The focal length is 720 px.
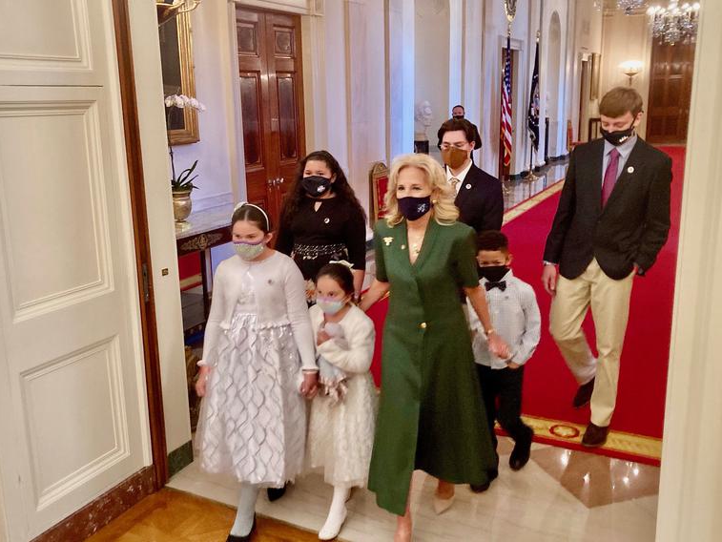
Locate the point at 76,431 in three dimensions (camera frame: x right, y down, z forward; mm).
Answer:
(-1147, 649, 2855)

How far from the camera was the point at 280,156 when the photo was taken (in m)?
6.83

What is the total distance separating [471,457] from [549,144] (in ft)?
53.3

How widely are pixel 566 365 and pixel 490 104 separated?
886cm

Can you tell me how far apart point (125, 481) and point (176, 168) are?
2856 millimetres

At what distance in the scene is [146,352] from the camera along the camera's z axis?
3.13 meters

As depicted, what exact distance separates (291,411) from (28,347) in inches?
40.0

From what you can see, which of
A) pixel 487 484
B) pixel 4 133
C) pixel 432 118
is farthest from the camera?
pixel 432 118

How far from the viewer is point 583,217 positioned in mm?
3404

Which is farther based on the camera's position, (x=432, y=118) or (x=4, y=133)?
(x=432, y=118)

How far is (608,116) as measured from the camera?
321 centimetres

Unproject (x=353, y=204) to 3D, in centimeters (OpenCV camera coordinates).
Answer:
(-4, -31, 336)

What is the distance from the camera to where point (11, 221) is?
252 cm

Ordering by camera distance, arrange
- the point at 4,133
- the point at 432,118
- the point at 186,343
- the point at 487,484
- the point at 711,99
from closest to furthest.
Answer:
1. the point at 711,99
2. the point at 4,133
3. the point at 487,484
4. the point at 186,343
5. the point at 432,118

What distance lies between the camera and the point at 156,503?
315cm

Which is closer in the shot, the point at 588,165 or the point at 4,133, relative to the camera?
the point at 4,133

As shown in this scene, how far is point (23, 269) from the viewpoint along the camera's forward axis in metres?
2.58

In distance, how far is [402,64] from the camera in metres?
8.94

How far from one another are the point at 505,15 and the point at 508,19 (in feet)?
0.44

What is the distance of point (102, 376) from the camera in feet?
9.71

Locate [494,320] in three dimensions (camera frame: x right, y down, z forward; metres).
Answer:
(0.56, 0.21, 3.05)

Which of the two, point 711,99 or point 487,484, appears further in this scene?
point 487,484

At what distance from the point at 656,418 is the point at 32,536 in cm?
308
